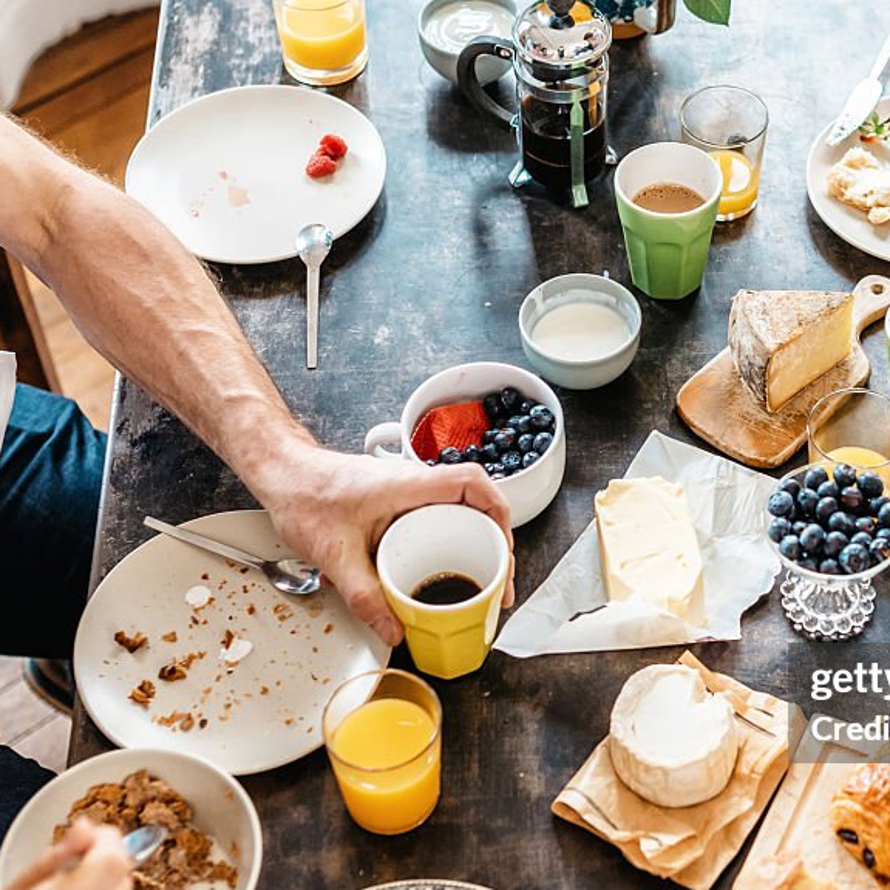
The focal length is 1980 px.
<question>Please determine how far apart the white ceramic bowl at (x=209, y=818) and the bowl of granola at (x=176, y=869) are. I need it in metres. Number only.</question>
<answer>0.03</answer>
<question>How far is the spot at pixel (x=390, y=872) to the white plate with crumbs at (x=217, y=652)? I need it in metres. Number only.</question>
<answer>0.20</answer>
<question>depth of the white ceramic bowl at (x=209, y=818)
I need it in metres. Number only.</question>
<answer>1.18</answer>
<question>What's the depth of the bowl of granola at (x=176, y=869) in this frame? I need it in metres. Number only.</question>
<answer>1.17</answer>
